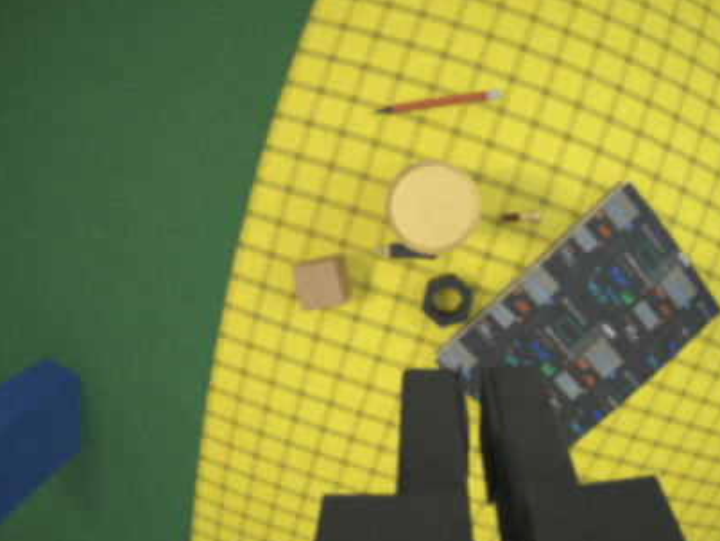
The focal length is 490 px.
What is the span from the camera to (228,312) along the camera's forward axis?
1.437ft

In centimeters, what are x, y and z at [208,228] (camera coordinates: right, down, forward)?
(-40.6, -11.5, 126.3)

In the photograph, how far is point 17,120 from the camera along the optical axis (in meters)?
1.309

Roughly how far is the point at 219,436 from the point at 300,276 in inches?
8.19

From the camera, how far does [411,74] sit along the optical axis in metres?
0.375

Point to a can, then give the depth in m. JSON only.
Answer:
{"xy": [432, 206], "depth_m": 0.260}

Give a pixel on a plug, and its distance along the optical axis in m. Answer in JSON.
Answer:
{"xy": [402, 251], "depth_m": 0.389}

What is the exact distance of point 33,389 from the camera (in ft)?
4.142

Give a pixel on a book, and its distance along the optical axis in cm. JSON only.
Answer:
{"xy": [591, 312], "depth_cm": 36.4}

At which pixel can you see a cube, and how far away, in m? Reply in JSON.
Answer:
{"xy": [323, 282], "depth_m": 0.380}

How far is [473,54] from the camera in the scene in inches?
14.31

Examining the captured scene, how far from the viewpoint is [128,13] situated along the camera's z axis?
1.189m

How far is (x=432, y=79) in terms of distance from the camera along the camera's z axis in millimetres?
373

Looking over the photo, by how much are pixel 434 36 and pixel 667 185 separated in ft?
0.768

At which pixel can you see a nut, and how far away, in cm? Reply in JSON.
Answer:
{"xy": [443, 314], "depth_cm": 39.4}

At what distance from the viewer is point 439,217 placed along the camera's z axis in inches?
10.26

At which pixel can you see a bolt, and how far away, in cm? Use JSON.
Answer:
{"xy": [523, 217], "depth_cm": 37.2}

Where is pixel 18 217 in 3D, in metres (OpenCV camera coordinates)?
(-1.157, -0.198, 1.369)
